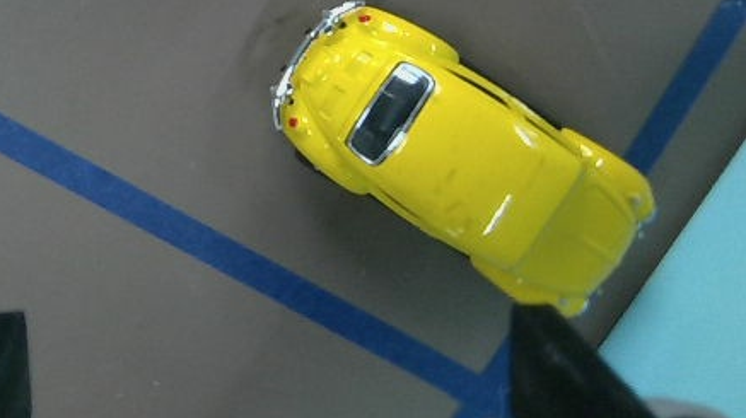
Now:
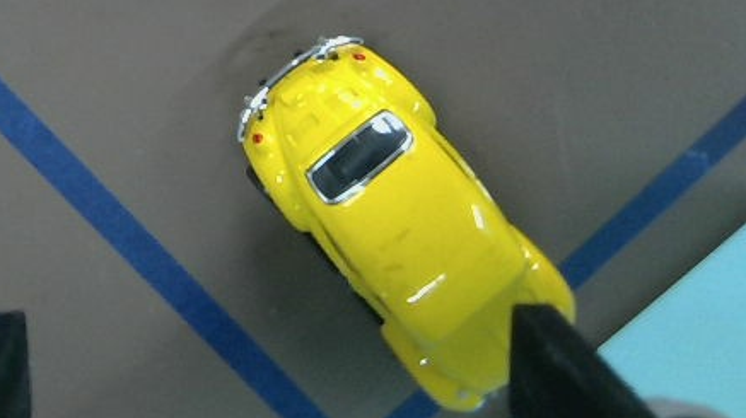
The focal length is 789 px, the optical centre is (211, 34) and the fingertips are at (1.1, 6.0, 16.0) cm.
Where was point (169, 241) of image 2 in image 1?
[246, 238]
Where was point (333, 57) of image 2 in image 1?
[341, 25]
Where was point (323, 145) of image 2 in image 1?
[354, 112]
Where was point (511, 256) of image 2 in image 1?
[564, 163]
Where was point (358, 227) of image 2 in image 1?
[408, 179]
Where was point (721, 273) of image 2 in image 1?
out of view
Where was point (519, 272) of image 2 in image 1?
[578, 175]
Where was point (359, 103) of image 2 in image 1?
[377, 61]
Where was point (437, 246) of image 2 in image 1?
[489, 175]
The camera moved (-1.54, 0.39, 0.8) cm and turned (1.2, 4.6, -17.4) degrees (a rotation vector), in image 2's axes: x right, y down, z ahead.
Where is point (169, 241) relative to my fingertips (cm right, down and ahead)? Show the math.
Same point in image 1: (246, 238)
Lens distortion: small
With the camera's turn undone = (246, 238) rotated by (-1.2, -4.6, 17.4) degrees = (118, 248)
Shift in x = 118 - 169 = -51 px
Pixels from centre = 118 - 211 = -93 px
Depth = (focal length · move right - pixels from centre · move ahead) / shift = (789 · (-1.54) - (-93) · 0.8) / (-51) = (-1215.06 - (-74.4)) / (-51) = -1140.66 / (-51) = 22.4 cm
Right of the camera = (x - centre x) · depth / focal length = (169 - 211) · 22.4 / 789 = -1.2 cm
Down from the camera = (y - centre y) · depth / focal length = (241 - 34) · 22.4 / 789 = 5.9 cm
From the fingertips = (right, down, depth) - fingertips = (-1.2, 5.9, 22.4) - (1.1, 6.0, 16.0) = (-2.3, -0.1, 6.4) cm
Would the fingertips close on that exact spot? no
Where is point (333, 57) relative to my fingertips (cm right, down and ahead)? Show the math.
Same point in image 1: (341, 25)
Lens distortion: small
With the camera's turn undone = (341, 25) rotated by (-1.2, -4.6, 17.4) degrees = (272, 71)
Shift in x = 272 - 333 = -61 px
Pixels from centre = 272 - 211 = 61 px
Depth = (focal length · move right - pixels from centre · move ahead) / shift = (789 · (-1.54) - 61 · 0.8) / (-61) = (-1215.06 - 48.8) / (-61) = -1263.86 / (-61) = 20.7 cm
Right of the camera = (x - centre x) · depth / focal length = (333 - 211) · 20.7 / 789 = 3.2 cm
Down from the camera = (y - centre y) · depth / focal length = (57 - 34) · 20.7 / 789 = 0.6 cm
From the fingertips = (right, down, depth) - fingertips = (3.2, 0.6, 20.7) - (1.1, 6.0, 16.0) = (2.1, -5.4, 4.7) cm
Would the fingertips close on that exact spot? no
